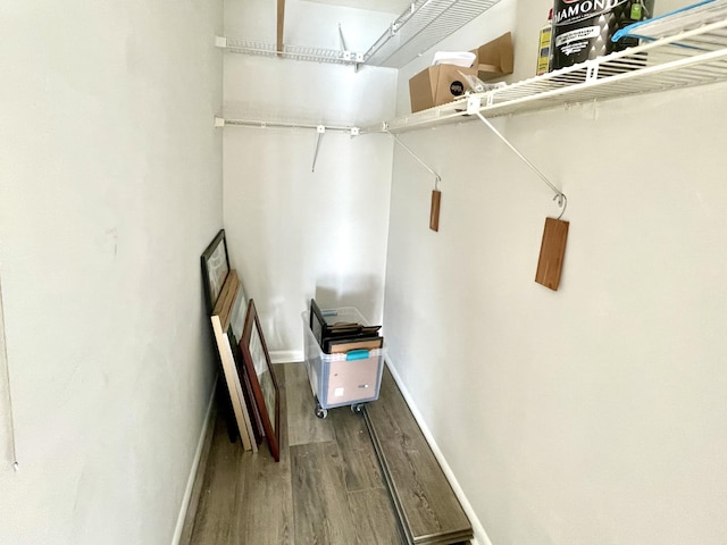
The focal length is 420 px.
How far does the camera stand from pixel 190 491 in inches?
71.6

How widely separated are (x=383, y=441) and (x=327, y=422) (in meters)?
0.36

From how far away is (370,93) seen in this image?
2770 mm

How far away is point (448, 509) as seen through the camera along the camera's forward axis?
184 centimetres

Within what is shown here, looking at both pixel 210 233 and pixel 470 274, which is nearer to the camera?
pixel 470 274

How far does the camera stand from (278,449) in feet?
7.12

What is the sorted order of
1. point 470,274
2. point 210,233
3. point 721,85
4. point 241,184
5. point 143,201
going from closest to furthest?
point 721,85
point 143,201
point 470,274
point 210,233
point 241,184

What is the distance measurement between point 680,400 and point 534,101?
0.83m

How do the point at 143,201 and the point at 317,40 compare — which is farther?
the point at 317,40

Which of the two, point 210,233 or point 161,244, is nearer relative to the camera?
point 161,244

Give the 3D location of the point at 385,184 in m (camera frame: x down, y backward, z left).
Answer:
(-0.62, -2.93, -0.15)

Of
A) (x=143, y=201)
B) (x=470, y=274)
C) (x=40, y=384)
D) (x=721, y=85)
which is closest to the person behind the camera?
(x=40, y=384)

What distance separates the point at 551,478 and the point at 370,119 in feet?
7.63

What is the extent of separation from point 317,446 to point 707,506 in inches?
68.8

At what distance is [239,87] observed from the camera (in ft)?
8.41

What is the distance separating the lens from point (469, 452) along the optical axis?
1814mm

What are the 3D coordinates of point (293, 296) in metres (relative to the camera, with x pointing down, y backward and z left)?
(0.17, -2.99, 0.50)

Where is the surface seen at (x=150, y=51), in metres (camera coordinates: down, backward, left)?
(-0.62, -1.17, 0.59)

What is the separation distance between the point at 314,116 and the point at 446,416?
78.1 inches

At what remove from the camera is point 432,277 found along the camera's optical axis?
2.21 metres

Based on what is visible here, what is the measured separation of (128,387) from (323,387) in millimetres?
1385

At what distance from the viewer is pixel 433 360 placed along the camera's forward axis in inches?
86.9

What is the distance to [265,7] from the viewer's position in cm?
247
